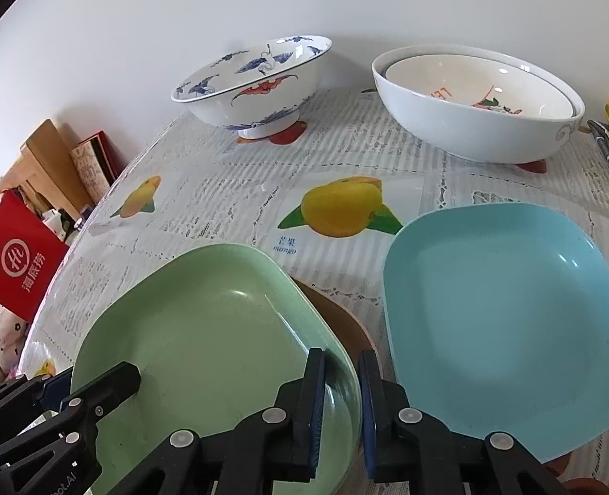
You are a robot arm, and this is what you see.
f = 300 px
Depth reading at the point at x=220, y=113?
0.257 m.
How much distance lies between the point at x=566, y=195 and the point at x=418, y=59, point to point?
The distance is about 0.204 m.
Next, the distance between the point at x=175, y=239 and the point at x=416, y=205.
Best guess: 0.196 m.
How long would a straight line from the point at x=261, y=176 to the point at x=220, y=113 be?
I get 0.077 m.
